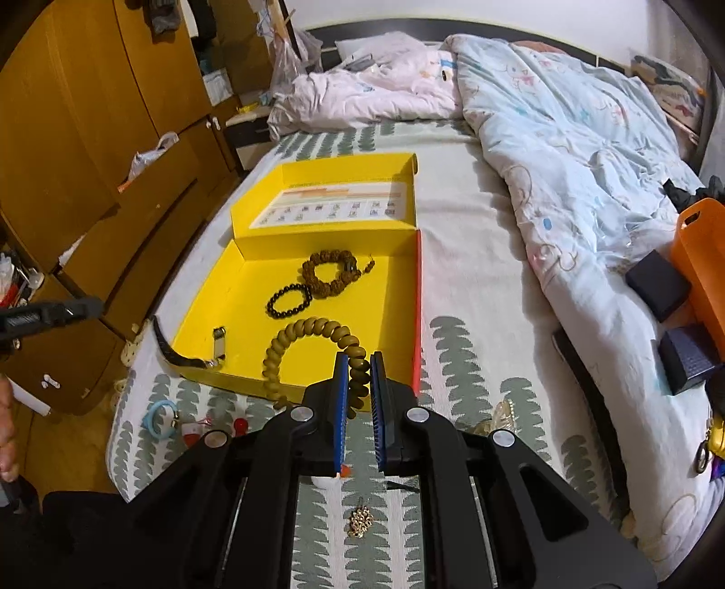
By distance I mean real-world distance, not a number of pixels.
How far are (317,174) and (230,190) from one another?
128.9 centimetres

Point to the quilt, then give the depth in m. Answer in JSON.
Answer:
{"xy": [579, 148], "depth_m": 0.556}

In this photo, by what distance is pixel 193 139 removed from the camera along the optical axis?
3.915ft

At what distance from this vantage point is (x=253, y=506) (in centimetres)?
4.2

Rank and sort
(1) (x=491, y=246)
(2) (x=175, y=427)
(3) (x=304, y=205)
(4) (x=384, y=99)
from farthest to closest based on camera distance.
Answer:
(4) (x=384, y=99), (3) (x=304, y=205), (1) (x=491, y=246), (2) (x=175, y=427)

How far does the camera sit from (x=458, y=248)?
1.424 feet

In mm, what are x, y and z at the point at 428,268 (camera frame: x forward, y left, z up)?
(419, -107, 35)

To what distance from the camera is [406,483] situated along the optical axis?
9.43 inches

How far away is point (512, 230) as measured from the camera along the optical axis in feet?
1.44

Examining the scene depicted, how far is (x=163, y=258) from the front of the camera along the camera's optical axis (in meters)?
1.02

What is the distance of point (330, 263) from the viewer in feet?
1.49

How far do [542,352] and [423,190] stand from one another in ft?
1.26

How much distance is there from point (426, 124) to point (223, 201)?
1296mm

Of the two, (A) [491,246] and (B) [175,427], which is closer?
(B) [175,427]

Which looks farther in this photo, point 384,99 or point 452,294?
point 384,99

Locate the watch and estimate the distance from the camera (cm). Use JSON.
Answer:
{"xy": [186, 362], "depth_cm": 30.6}

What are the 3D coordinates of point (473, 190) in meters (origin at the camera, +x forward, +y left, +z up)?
(0.530, -0.242, 0.213)

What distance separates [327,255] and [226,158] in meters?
1.55

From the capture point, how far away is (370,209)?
46.7cm
